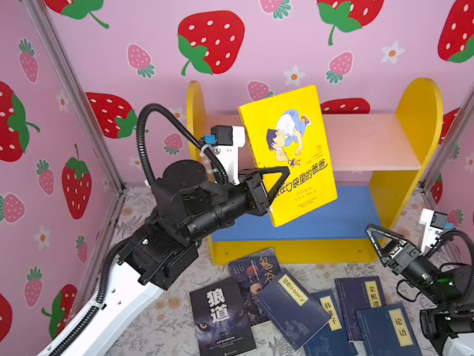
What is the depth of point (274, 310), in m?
0.899
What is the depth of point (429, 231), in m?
0.632
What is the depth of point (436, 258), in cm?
103.7
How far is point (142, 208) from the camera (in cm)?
117.4
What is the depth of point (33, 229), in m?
0.826
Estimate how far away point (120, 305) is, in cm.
41.1
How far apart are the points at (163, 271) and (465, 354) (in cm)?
50.5
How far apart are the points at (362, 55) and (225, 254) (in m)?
0.711
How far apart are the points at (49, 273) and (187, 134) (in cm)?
63.7
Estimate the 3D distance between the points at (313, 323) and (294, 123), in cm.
55.7
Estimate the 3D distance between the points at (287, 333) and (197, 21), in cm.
85.7
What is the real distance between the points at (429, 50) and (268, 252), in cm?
73.9
